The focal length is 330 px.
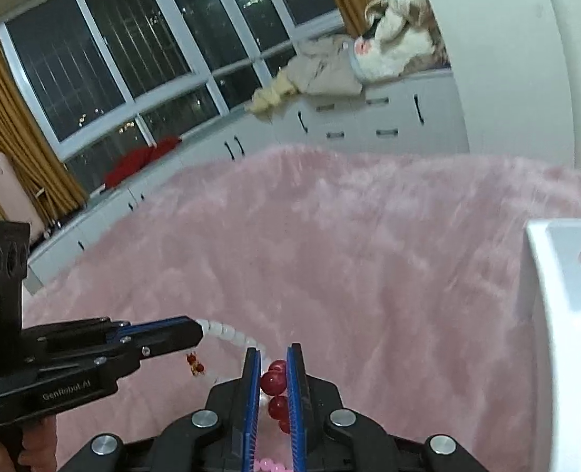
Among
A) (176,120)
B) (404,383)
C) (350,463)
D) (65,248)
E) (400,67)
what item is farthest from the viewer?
(176,120)

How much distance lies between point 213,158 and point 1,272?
1876mm

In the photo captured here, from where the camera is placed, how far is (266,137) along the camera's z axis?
2119mm

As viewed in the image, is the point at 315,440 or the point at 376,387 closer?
the point at 315,440

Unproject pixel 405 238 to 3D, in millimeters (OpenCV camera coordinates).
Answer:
(143, 1, 384)

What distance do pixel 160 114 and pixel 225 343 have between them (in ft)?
7.79

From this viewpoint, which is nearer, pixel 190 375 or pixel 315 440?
pixel 315 440

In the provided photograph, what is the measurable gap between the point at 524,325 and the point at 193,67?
2.77m

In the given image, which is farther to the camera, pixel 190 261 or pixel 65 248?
pixel 65 248

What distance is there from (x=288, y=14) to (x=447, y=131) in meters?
1.62

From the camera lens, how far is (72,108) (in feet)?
5.89

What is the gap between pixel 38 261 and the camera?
1.32 m

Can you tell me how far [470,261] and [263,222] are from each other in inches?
13.37

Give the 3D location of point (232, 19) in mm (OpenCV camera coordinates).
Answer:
(-487, -1989, 2426)

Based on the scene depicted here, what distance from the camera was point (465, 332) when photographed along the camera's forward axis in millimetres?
246

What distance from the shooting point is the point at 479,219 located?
0.35m

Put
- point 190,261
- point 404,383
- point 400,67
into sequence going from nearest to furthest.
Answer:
point 404,383, point 190,261, point 400,67

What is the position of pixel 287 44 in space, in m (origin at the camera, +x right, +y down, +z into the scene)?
(-0.007, -1.567, 2.306)

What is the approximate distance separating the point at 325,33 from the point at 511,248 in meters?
2.23

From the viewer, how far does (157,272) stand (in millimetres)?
539

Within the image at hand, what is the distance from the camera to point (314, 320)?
34.1 cm

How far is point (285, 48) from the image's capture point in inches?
93.28

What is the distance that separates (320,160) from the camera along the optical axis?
2.438ft
